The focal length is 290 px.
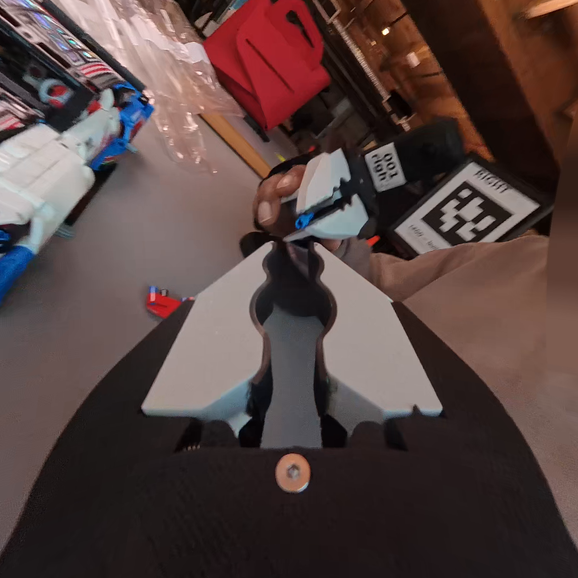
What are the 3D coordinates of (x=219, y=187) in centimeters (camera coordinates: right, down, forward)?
(-10.1, -15.1, 42.1)

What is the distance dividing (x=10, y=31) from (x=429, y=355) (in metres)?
0.243

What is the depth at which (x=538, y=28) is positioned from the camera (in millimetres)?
2876

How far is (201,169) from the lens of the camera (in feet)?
1.348

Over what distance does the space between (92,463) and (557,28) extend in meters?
4.836

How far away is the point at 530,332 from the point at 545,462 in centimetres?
10.3

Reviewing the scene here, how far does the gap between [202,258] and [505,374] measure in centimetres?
27.5

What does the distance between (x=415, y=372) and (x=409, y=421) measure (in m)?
0.013

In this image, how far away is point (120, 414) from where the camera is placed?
0.065 meters

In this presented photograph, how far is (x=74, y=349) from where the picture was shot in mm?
146

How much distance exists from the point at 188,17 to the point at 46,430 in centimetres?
336.8

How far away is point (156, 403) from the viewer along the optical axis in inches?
2.65

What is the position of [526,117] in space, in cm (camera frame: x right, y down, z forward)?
(286.5, -208.3, 335.2)

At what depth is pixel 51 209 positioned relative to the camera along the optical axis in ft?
0.427

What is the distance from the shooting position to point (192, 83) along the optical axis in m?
0.496

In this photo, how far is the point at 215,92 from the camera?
21.15 inches

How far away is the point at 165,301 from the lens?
0.652 ft

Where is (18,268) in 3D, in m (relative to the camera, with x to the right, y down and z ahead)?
(-0.109, -0.009, 0.120)
